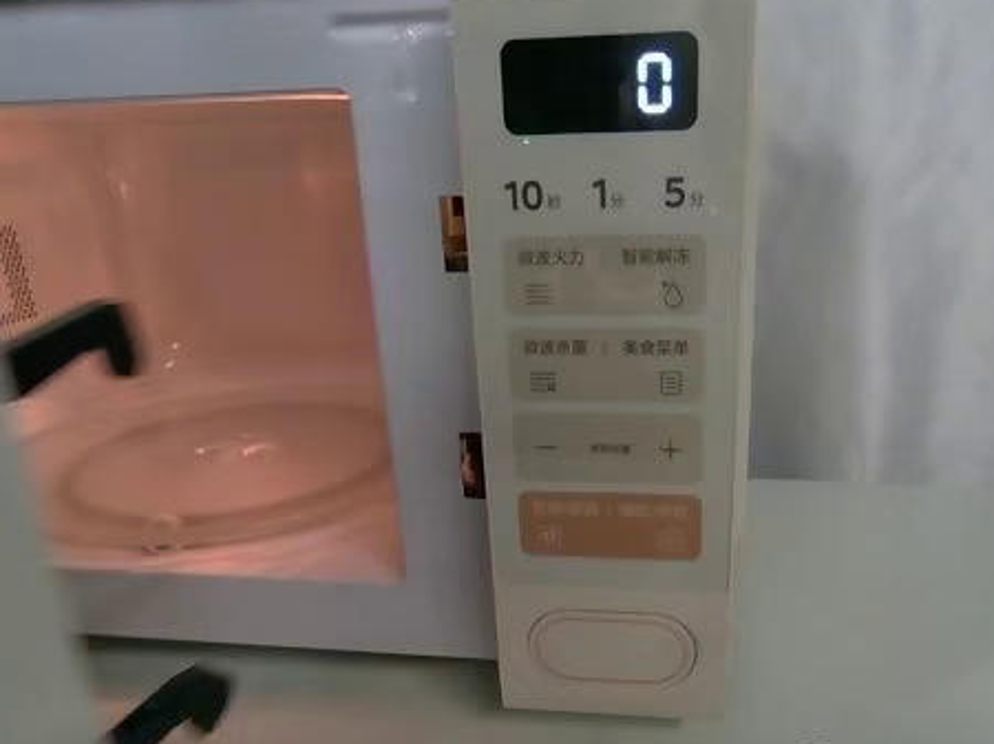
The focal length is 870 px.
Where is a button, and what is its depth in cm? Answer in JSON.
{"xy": [615, 650], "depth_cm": 29.8}
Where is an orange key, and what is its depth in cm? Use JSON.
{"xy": [610, 528], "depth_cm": 28.1}
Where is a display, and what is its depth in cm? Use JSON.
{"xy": [597, 84], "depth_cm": 23.1}
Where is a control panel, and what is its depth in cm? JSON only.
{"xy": [601, 349], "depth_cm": 25.8}
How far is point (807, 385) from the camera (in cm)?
60.2
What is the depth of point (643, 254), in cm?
24.7
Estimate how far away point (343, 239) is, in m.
0.55
